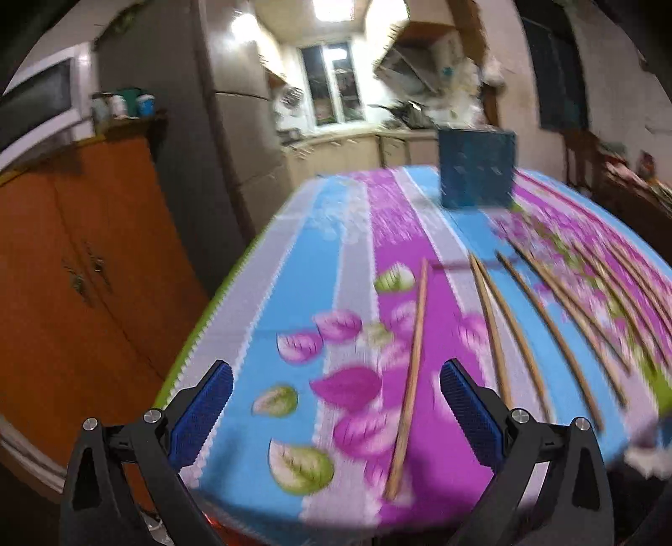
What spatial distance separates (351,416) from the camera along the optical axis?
15.5 cm

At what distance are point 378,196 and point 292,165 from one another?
1478mm

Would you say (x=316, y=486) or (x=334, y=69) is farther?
(x=334, y=69)

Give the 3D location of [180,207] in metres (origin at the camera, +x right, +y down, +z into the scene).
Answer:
(-0.582, -0.297, 0.818)

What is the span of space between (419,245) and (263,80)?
1218 millimetres

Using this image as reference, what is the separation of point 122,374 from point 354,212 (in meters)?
0.691

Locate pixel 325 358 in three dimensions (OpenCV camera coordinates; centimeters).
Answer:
(-0.8, 5.7, 20.1)

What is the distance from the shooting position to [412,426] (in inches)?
5.54

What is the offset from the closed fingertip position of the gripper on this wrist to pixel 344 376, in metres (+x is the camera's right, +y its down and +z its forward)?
(0.007, 0.032, 0.052)

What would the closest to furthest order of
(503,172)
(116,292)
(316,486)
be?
(316,486) < (503,172) < (116,292)

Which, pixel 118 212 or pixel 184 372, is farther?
pixel 118 212

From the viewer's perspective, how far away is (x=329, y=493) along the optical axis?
11.4cm

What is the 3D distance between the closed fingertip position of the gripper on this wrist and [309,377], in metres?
0.069

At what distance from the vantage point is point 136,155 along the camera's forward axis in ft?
1.815

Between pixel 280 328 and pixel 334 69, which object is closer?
pixel 280 328

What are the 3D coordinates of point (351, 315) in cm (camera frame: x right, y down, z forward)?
(1.5, 2.7, 23.6)

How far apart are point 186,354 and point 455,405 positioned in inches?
9.53

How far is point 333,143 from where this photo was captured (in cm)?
277.9

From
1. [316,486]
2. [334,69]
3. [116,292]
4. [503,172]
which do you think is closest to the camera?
[316,486]

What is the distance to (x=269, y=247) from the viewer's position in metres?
0.390

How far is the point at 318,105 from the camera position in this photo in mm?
2913

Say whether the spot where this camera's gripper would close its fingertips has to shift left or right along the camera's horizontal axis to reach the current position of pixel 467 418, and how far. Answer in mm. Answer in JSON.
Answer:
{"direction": "right", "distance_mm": 51}

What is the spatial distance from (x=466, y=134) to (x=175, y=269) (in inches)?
35.22

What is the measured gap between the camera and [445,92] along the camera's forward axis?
1.620 metres

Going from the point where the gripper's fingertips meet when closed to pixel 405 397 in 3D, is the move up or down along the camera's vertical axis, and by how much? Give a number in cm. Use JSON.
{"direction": "down", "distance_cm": 3.9}

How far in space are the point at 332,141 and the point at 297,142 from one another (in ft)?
1.403

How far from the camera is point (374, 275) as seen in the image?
28.0cm
